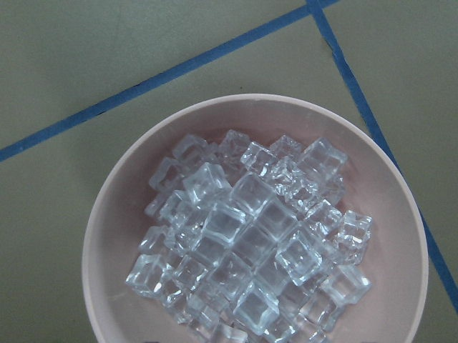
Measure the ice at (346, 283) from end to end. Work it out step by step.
True size ≈ 2.8 cm
Edges: (332, 298), (359, 270)
Size in the image = √((359 - 332)² + (298 - 270)²) = 39 px
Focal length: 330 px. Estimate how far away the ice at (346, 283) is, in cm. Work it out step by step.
Depth = focal length × true size / size in the image = 330 × 2.8 / 39 = 23.7 cm
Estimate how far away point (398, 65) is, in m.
0.29
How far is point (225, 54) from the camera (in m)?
0.29
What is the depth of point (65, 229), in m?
0.29
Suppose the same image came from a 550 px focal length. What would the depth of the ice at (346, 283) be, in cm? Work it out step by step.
Depth = focal length × true size / size in the image = 550 × 2.8 / 39 = 39.5 cm
